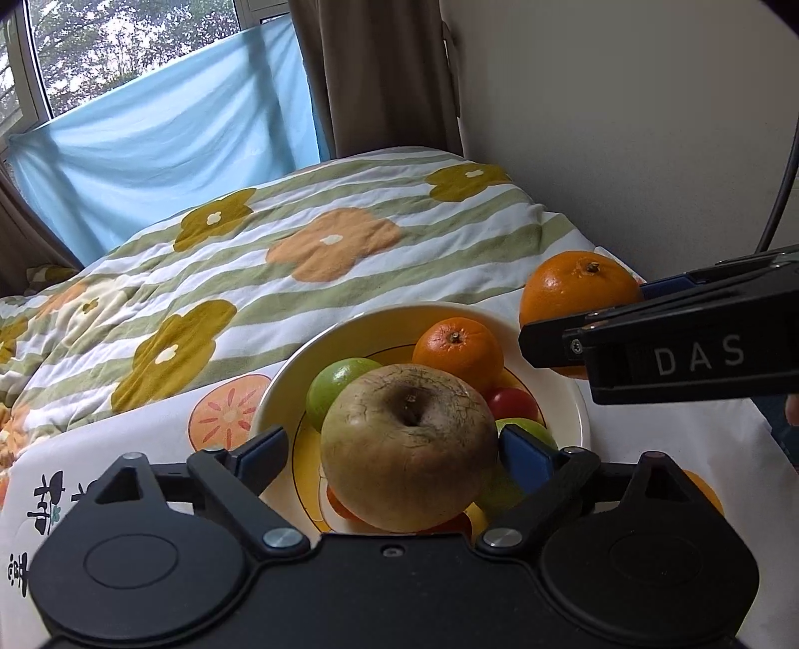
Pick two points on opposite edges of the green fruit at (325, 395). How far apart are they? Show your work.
Actual size ≈ 4.8 cm
Edge pixels: (306, 415), (361, 358)
Size in pixels = √((361 - 306)² + (415 - 358)²) = 79 px
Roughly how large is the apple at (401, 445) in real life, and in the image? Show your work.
Actual size ≈ 6.1 cm
Edge pixels: (329, 409), (484, 486)
Size in pixels = √((484 - 329)² + (486 - 409)²) = 173 px
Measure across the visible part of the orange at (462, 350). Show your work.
Actual size ≈ 5.4 cm
Edge pixels: (424, 333), (502, 368)
Size in pixels = √((502 - 424)² + (368 - 333)²) = 85 px
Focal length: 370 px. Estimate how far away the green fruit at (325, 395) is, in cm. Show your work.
Depth = focal length × actual size / size in pixels = 370 × 4.8 / 79 = 22.5 cm
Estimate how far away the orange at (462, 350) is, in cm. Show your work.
Depth = focal length × actual size / size in pixels = 370 × 5.4 / 85 = 23.5 cm
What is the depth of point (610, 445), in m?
0.21
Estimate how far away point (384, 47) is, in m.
0.99
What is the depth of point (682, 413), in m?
0.21
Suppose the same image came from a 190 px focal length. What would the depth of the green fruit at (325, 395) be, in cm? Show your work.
Depth = focal length × actual size / size in pixels = 190 × 4.8 / 79 = 11.5 cm
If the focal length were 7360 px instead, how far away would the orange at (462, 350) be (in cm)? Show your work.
Depth = focal length × actual size / size in pixels = 7360 × 5.4 / 85 = 467.6 cm
